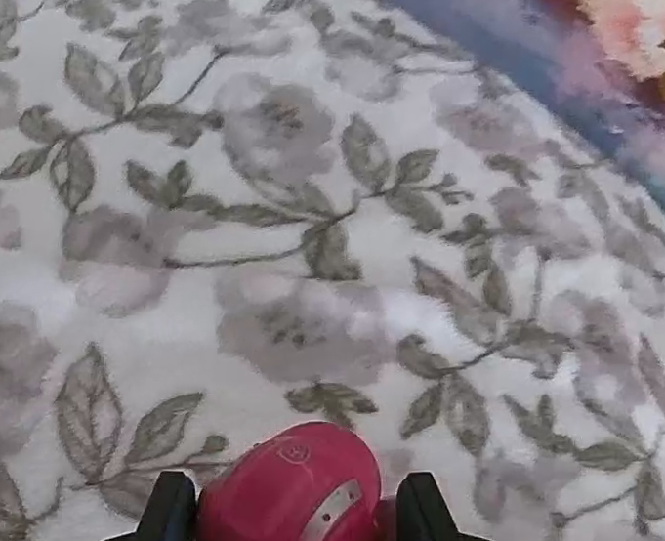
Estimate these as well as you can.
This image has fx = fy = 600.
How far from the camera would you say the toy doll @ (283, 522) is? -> Somewhere near 9.4 centimetres.
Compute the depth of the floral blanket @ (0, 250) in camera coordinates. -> The camera is 21.8 centimetres from the floral blanket @ (0, 250).
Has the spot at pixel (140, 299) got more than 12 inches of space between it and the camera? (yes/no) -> No.
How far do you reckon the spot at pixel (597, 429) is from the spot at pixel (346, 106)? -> roughly 21.4 centimetres
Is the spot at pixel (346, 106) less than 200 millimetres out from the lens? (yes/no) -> No.
